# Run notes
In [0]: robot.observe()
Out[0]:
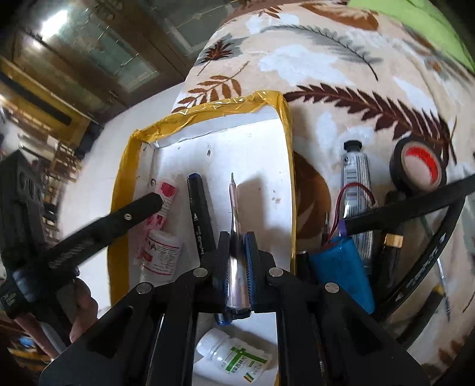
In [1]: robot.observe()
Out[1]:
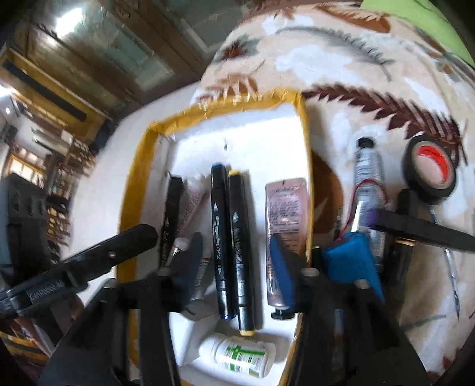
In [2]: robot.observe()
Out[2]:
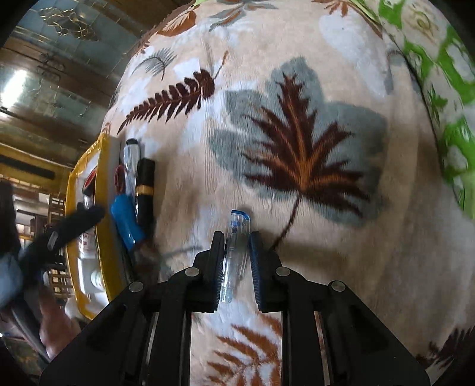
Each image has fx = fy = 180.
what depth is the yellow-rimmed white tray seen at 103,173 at 21.2 centimetres
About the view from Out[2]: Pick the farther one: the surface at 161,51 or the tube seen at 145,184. the surface at 161,51
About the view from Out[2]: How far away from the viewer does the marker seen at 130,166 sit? 20.1 centimetres
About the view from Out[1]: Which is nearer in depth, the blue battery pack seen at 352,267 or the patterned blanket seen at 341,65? the blue battery pack
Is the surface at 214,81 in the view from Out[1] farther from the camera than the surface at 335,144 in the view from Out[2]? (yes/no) yes
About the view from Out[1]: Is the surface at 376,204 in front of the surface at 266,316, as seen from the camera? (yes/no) yes
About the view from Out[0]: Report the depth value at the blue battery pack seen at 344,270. 10.0 centimetres
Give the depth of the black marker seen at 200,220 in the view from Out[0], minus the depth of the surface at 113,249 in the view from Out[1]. 5.9 centimetres
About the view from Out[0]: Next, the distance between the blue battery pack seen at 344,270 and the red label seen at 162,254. 14.9 centimetres
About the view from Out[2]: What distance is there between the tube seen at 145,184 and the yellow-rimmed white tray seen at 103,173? 9.8 centimetres
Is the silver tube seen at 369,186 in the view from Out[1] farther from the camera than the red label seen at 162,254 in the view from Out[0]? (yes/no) no
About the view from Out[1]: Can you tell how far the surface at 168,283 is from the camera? 7.5 centimetres
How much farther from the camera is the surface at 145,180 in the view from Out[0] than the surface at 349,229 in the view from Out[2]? 12.2 centimetres
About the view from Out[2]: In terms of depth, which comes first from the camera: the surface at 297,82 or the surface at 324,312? the surface at 324,312
